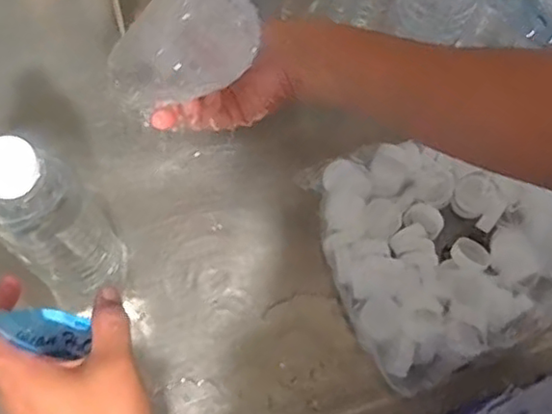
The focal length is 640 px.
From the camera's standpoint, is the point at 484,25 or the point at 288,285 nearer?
the point at 288,285

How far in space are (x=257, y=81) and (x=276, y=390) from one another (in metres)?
0.23

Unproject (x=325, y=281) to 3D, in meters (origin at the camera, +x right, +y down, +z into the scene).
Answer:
(0.040, 0.060, 0.525)

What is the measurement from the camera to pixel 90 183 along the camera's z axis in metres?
0.54

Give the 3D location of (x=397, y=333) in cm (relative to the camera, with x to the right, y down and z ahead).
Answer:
(9.1, 9.5, 48.9)

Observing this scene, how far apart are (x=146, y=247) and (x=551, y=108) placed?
0.32 metres

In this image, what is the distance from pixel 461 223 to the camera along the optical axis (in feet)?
1.80

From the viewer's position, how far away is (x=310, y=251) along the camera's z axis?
0.54m

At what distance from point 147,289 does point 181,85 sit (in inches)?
8.68

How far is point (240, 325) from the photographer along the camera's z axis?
0.51m

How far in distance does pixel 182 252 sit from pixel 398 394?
0.20 meters

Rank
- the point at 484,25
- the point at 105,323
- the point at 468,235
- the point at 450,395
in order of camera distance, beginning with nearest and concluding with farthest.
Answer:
the point at 105,323
the point at 450,395
the point at 468,235
the point at 484,25

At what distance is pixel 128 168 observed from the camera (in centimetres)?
54.8

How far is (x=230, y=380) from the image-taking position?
49.3 cm

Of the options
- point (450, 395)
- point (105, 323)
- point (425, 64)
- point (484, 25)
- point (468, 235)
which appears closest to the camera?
point (105, 323)

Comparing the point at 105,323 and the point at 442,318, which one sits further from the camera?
the point at 442,318

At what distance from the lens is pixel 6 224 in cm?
35.3

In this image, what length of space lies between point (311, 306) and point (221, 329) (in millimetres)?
74

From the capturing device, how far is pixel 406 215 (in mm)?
534

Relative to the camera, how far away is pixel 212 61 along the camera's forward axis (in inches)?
13.06

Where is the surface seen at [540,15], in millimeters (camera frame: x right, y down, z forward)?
(266, -193, 634)

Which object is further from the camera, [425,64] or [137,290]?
[137,290]

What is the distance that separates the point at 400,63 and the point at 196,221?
0.23 m
